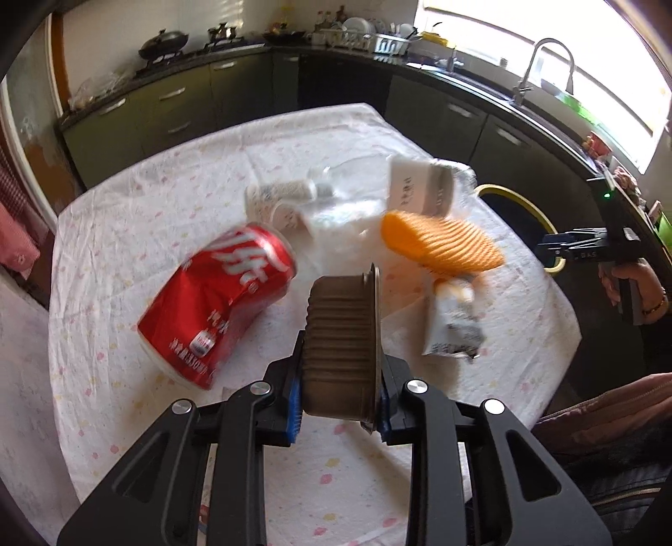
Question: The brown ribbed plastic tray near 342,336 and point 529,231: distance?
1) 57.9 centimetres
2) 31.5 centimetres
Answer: 1)

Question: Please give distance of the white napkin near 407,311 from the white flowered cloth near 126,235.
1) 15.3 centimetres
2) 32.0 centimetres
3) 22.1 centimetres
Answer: 2)

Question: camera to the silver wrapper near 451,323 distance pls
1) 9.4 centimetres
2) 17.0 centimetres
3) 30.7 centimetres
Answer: 2)

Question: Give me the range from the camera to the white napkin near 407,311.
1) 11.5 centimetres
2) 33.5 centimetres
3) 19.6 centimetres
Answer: 3)

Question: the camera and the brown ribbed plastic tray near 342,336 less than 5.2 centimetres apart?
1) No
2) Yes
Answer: 1)

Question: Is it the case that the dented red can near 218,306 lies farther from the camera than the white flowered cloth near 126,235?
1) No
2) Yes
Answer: 1)

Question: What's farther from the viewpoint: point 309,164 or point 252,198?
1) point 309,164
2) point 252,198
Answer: 1)

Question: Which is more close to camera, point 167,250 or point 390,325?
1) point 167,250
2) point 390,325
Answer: 2)

